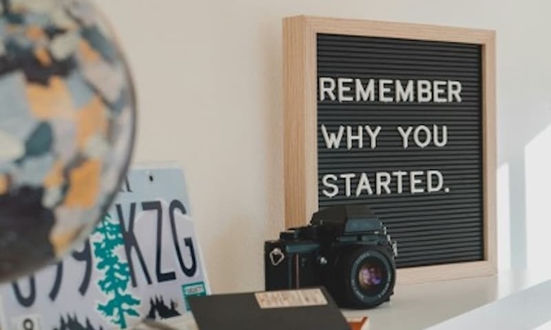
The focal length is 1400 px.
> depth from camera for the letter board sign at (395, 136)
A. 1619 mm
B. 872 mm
A
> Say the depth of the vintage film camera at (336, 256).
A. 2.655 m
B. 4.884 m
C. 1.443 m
C
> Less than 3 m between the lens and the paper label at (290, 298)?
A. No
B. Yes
B
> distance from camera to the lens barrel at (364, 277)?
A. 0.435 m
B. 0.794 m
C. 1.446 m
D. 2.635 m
C
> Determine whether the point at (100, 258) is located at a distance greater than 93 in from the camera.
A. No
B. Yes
A
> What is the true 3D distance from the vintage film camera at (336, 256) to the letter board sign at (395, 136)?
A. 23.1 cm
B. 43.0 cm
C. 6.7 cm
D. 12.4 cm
A
